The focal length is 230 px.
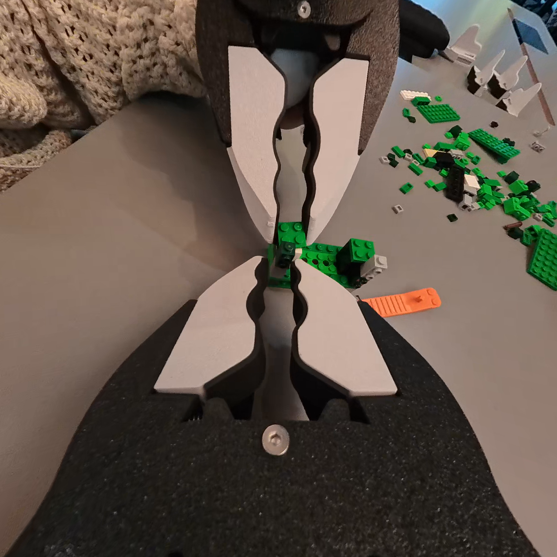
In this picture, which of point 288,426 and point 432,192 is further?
point 432,192

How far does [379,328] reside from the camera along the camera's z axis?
8.2 centimetres

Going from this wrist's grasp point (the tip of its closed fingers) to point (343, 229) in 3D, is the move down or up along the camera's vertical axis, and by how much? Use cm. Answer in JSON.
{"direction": "up", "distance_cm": 3.3}

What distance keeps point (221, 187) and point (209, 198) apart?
0.015 metres

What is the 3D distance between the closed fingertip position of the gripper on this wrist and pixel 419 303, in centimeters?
11.8

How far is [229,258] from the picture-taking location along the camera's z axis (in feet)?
0.555

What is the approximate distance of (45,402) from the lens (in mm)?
114

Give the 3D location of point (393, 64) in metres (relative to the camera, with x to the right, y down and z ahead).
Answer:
(0.056, -0.104, 0.113)

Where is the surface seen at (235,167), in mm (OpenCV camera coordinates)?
(-22, -58, 123)

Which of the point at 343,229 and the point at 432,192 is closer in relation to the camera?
the point at 343,229

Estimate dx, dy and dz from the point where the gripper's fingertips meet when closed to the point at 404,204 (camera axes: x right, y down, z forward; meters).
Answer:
(0.129, -0.066, 0.095)

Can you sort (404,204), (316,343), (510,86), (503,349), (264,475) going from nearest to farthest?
(264,475)
(316,343)
(503,349)
(404,204)
(510,86)

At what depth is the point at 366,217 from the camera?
218mm

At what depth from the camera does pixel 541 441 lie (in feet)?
0.538

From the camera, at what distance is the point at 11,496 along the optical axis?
99 millimetres

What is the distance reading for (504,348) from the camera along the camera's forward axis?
0.624 feet

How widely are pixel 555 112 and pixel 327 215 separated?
0.800 m

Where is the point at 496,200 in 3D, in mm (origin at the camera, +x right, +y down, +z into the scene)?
(255, -92, 273)

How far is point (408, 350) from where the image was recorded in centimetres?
7.4

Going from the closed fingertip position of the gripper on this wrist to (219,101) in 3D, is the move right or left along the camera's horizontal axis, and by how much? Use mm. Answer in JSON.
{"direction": "left", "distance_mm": 28}

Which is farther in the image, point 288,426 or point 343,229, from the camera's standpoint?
point 343,229

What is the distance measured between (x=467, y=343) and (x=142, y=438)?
0.736 ft

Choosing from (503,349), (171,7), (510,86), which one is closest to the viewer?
(171,7)

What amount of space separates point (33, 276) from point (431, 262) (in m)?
0.292

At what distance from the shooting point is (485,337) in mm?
191

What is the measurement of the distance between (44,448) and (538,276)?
1.298 ft

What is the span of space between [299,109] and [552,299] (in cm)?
29.5
